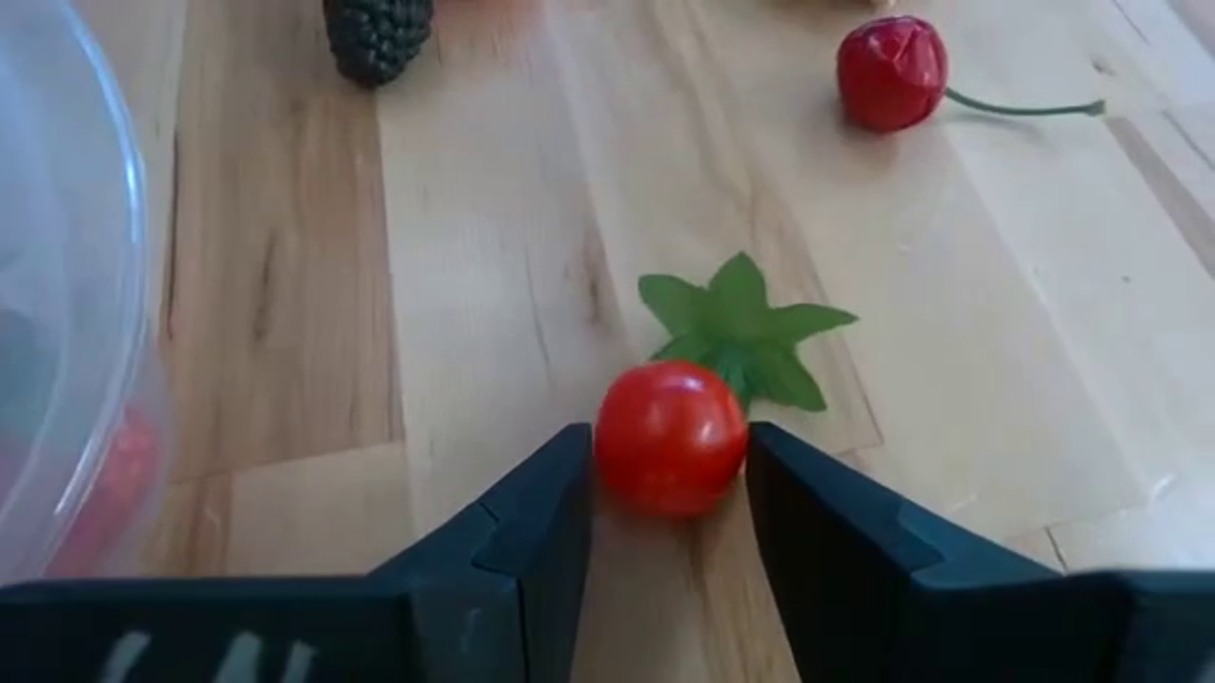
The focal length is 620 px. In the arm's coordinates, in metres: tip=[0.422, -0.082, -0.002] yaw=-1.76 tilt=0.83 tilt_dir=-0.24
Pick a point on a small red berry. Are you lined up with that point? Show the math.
Small red berry: pixel (669, 437)
Spot straight below the gripper: (681, 448)
Offset right in the picture ≈ -0.004 m
Offset up in the picture ≈ -0.002 m
Picture right, in the arm's axes = (cos(yaw), sin(yaw)) = (cos(-1.76), sin(-1.76)) = (-0.188, -0.982)
Picture up, in the arm's axes = (-sin(yaw), cos(yaw)) = (0.982, -0.188)
Move = offset right × picture right + offset up × picture up = -0.004 × (-0.188, -0.982) + (-0.002) × (0.982, -0.188) = (-0.001, 0.004) m
Goal = tip + move = (0.422, -0.082) + (-0.001, 0.004) = (0.421, -0.078) m
Length of the move = √((-0.001)² + 0.004²) = 0.004 m
Lined up (within 0.02 m)? 0.004 < 0.02, so yes
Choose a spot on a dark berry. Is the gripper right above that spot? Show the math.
Dark berry: pixel (376, 36)
Spot straight below the gripper: (681, 448)
Offset right in the picture ≈ -0.065 m
Offset up in the picture ≈ 0.088 m
Picture right, in the arm's axes = (cos(yaw), sin(yaw)) = (cos(-1.76), sin(-1.76)) = (-0.188, -0.982)
Picture up, in the arm's axes = (-sin(yaw), cos(yaw)) = (0.982, -0.188)
Move = offset right × picture right + offset up × picture up = -0.065 × (-0.188, -0.982) + 0.088 × (0.982, -0.188) = (0.099, 0.047) m
Goal = tip + move = (0.422, -0.082) + (0.099, 0.047) = (0.521, -0.035) m
Length of the move = √(0.099² + 0.047²) = 0.110 m
Lined up (within 0.02 m)? 0.110 ≥ 0.02, so no
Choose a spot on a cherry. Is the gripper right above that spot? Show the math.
Cherry: pixel (891, 74)
Spot straight below the gripper: (681, 448)
Offset right in the picture ≈ 0.049 m
Offset up in the picture ≈ 0.083 m
Picture right, in the arm's axes = (cos(yaw), sin(yaw)) = (cos(-1.76), sin(-1.76)) = (-0.188, -0.982)
Picture up, in the arm's axes = (-sin(yaw), cos(yaw)) = (0.982, -0.188)
Move = offset right × picture right + offset up × picture up = 0.049 × (-0.188, -0.982) + 0.083 × (0.982, -0.188) = (0.072, -0.064) m
Goal = tip + move = (0.422, -0.082) + (0.072, -0.064) = (0.494, -0.146) m
Length of the move = √(0.072² + (-0.064)²) = 0.096 m
Lined up (within 0.02 m)? 0.096 ≥ 0.02, so no
